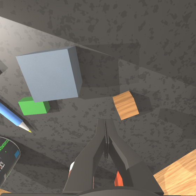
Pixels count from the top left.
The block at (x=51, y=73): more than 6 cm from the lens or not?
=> Yes
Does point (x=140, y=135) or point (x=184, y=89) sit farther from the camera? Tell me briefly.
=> Point (x=140, y=135) lies farther out.
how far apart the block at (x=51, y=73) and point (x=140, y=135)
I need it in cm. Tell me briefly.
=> Just about 19.2 cm.
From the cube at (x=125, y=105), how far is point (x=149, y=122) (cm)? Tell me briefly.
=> Straight line: 7.9 cm.
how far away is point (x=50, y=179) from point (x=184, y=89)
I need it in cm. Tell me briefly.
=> ~33.5 cm
